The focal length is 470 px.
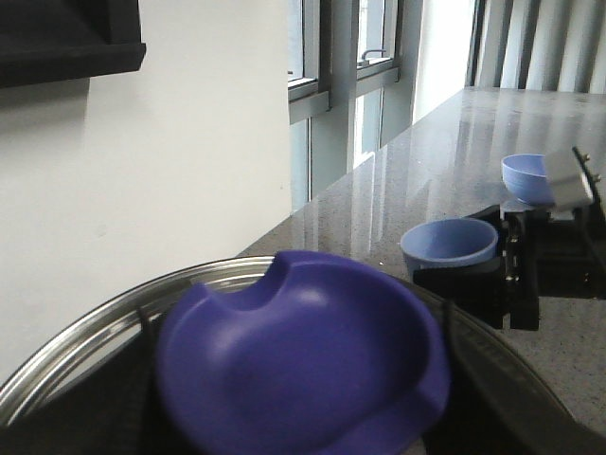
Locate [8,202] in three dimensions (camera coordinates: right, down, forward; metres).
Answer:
(-0.252, -0.005, 0.403)

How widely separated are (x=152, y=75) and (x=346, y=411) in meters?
0.510

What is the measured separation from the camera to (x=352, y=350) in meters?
0.091

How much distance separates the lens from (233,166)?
68.9 cm

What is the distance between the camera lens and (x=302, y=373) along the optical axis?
88 mm

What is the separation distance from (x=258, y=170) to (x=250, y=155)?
37mm

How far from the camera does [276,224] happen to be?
0.839 m

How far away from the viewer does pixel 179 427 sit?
0.075 metres

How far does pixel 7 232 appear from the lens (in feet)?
1.332

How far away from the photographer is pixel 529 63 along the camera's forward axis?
2318mm

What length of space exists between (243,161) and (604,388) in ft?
1.724

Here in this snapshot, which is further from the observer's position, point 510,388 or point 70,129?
point 70,129

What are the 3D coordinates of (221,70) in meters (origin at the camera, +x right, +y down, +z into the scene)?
(-0.111, -0.185, 0.630)

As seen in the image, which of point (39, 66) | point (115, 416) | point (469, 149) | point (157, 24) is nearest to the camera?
point (115, 416)

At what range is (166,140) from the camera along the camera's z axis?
1.830 feet

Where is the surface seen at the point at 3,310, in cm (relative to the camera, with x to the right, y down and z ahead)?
(-26.3, 8.9, 41.3)

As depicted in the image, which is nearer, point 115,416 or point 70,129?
point 115,416

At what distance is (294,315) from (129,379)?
0.111ft

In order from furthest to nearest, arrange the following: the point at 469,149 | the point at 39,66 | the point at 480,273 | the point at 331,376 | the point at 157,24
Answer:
the point at 469,149 → the point at 157,24 → the point at 480,273 → the point at 39,66 → the point at 331,376

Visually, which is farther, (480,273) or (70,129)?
(70,129)

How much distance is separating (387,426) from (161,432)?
0.122 ft

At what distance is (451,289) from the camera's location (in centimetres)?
39.2

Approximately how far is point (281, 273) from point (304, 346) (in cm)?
1.7
